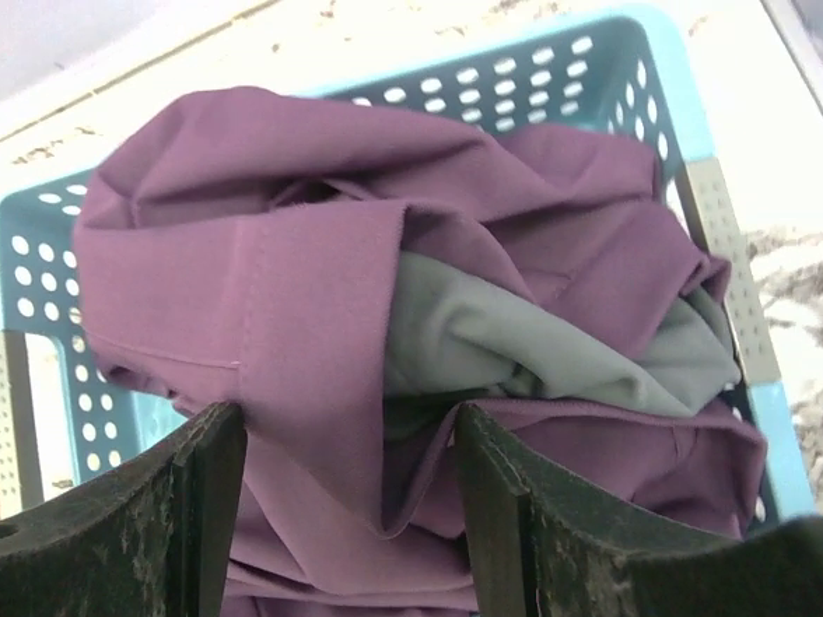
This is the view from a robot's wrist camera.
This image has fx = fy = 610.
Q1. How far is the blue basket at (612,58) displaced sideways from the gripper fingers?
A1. Right: 10.4 centimeters.

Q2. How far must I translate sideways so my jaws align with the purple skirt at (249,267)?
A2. Left: 2.5 centimeters.

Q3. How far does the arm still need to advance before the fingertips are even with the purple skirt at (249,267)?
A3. Roughly 3.3 centimeters.

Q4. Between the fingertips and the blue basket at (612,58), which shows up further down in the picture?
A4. The fingertips.

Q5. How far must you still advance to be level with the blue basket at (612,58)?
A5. Roughly 16.2 centimeters.

